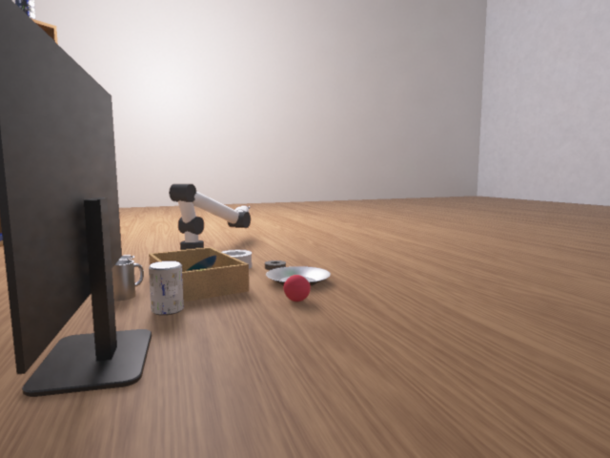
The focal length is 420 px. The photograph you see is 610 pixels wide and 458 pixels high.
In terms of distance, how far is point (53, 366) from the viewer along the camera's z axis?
2.168ft

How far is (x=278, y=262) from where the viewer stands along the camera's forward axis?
55.39 inches

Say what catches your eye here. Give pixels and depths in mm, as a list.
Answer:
- mug [125, 280]: 1039 mm
- plate [298, 270]: 1299 mm
- monitor [54, 206]: 512 mm

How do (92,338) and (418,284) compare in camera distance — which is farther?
(418,284)

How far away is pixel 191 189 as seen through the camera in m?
1.64

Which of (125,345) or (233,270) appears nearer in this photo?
(125,345)

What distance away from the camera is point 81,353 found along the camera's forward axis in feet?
2.33

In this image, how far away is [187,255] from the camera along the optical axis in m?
1.32

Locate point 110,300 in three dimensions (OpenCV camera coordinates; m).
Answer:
(-0.332, 0.120, 0.694)

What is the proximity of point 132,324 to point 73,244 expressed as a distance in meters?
0.34

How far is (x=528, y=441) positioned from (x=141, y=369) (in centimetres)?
54.7

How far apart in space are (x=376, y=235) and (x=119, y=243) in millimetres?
1395

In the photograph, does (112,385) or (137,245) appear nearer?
(112,385)

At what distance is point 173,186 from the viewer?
5.363 feet

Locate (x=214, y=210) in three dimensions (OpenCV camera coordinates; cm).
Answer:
(-38.1, -7.9, 173.9)

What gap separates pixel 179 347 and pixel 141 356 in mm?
77

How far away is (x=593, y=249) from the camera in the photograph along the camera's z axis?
172.2 cm

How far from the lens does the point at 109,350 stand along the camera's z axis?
0.69 metres
